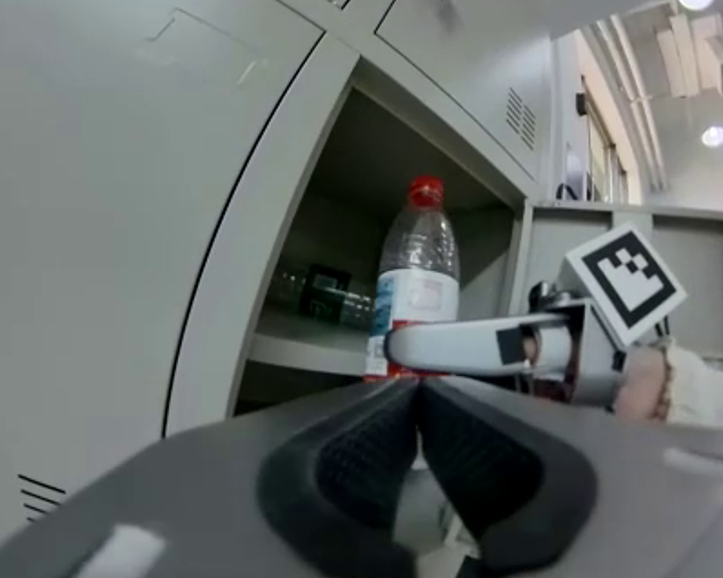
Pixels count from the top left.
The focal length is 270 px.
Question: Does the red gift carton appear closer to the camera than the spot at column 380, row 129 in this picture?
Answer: Not in the image.

Question: Estimate the distance between the camera and the bottle. In mm, please.
Answer: Approximately 193 millimeters.

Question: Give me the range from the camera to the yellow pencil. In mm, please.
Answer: Yellow pencil not visible.

